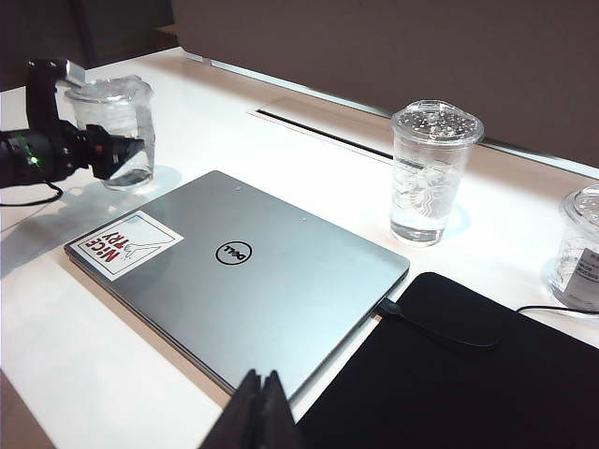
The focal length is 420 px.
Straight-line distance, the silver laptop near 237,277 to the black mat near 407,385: 19.6 centimeters.
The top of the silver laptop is 2.0 centimeters above the table.
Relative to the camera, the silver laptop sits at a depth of 44.3 centimeters.
